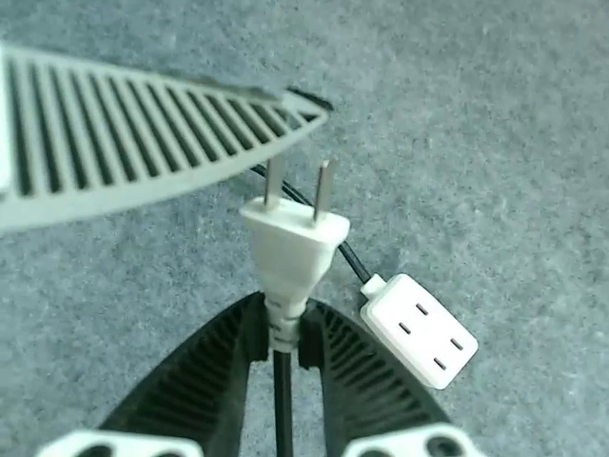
For this image, determine the depth of the spot at (x=459, y=20).
Options: 21.0 in | 10.2 in
10.2 in
Give the depth of the spot at (x=219, y=26) relative to the camera.
Options: 9.5 in | 4.6 in | 13.6 in | 6.6 in
9.5 in
Work out which of the spot at (x=234, y=288) and the white two-prong plug at (x=293, y=239) is closer to the camera.
Options: the white two-prong plug at (x=293, y=239) | the spot at (x=234, y=288)
the white two-prong plug at (x=293, y=239)
The spot at (x=321, y=260) is how far from the camera?
Options: 4.0 in | 2.1 in
4.0 in
Of the two, the spot at (x=350, y=209) and the spot at (x=458, y=35), which is closest to the camera?
Options: the spot at (x=350, y=209) | the spot at (x=458, y=35)
the spot at (x=350, y=209)
Length of the straight line joining the spot at (x=172, y=115) and the white two-prong plug at (x=293, y=239)?
Options: 1.6 in | 6.9 in | 3.4 in
1.6 in
Estimate the true distance between the spot at (x=459, y=20) and the spot at (x=321, y=260).
Options: 33.4 in | 8.8 in | 17.2 in
8.8 in
Say whether the spot at (x=172, y=115) is located less than 2 in from the camera that shot this.
Options: No | Yes
No
